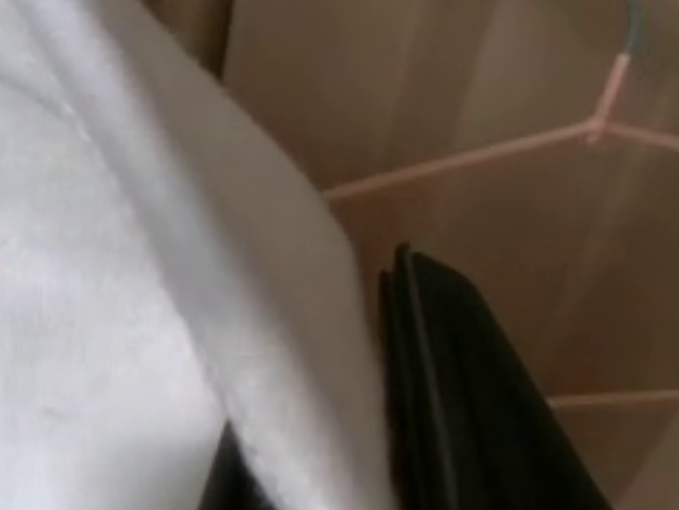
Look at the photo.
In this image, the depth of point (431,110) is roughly 602 mm.
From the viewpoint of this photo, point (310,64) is 650 mm away.
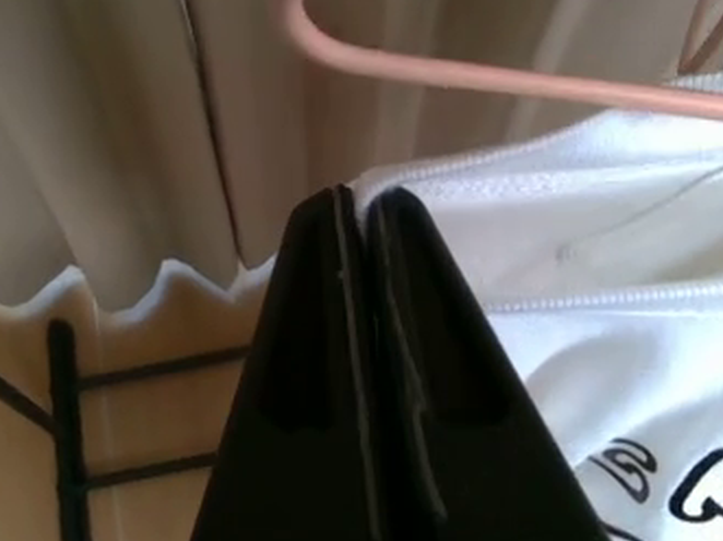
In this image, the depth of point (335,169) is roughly 1056 mm.
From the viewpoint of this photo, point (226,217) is 1021 mm away.
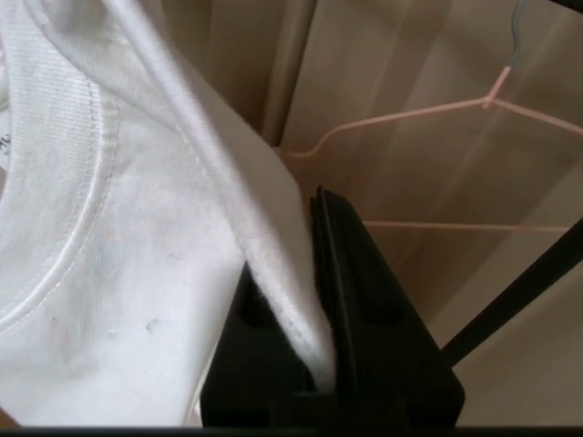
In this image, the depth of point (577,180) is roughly 453 mm.
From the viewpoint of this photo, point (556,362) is 578 mm away.
